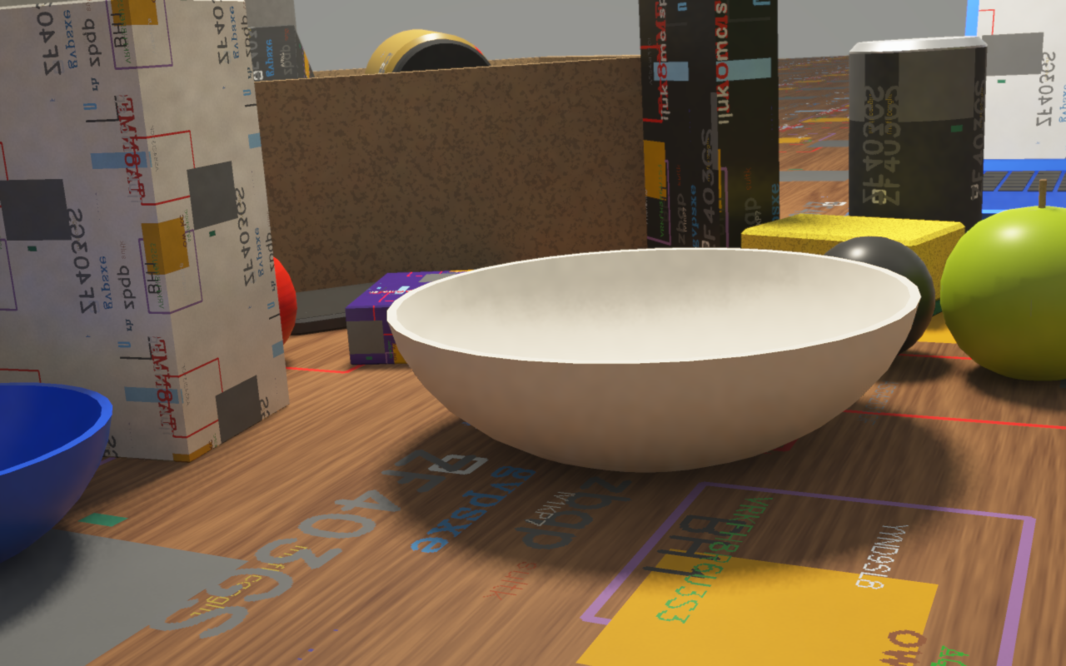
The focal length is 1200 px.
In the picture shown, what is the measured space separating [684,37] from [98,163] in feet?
1.070

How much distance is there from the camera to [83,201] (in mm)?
396

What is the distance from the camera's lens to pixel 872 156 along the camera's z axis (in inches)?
23.56

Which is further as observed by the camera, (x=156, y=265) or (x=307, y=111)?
(x=307, y=111)

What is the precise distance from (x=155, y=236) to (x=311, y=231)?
274 mm

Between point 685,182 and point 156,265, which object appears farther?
point 685,182

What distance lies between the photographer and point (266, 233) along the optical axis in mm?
450

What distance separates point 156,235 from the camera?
390mm

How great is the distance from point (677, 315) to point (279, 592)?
0.218 meters

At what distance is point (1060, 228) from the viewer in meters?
0.418

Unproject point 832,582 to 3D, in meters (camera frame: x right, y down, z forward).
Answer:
(0.073, 0.061, 0.294)

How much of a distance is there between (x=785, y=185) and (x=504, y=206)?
0.412m

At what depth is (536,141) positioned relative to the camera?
0.688 metres

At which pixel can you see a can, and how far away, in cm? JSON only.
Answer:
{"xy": [918, 129], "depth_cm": 58.2}

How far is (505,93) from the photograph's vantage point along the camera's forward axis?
2.223 feet

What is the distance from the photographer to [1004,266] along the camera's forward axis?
419 millimetres

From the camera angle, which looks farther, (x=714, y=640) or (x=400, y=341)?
(x=400, y=341)

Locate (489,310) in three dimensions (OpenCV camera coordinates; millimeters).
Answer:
(-17, -9, 457)
